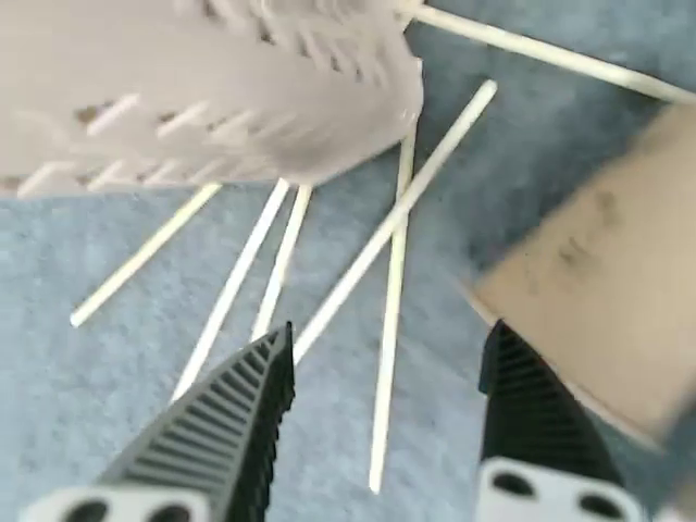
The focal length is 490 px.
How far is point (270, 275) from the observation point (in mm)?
244

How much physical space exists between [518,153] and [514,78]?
0.093 ft

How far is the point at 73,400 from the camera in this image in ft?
1.016

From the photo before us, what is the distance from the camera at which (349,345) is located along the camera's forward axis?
0.758 feet

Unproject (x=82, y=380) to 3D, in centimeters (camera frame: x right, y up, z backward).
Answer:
(-16.4, -7.1, -30.5)

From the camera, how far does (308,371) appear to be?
0.791 feet

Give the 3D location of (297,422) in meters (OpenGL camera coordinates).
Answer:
(-0.025, -0.080, -0.247)

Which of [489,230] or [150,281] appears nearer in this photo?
[489,230]

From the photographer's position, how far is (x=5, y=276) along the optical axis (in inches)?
12.78

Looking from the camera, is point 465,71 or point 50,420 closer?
point 465,71

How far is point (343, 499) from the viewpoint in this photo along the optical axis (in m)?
0.242

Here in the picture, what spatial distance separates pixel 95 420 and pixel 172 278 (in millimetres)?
111

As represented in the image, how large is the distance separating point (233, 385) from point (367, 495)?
0.160 meters

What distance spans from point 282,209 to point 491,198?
0.097 m

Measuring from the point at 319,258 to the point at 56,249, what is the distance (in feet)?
0.590

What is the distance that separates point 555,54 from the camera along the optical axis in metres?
0.183

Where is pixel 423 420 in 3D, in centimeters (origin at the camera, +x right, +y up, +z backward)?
(3.4, -7.0, -22.0)

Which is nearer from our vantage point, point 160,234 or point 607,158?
point 607,158

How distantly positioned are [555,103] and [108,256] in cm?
24.5

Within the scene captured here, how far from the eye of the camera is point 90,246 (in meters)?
0.290

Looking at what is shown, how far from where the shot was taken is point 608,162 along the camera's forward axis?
7.11 inches
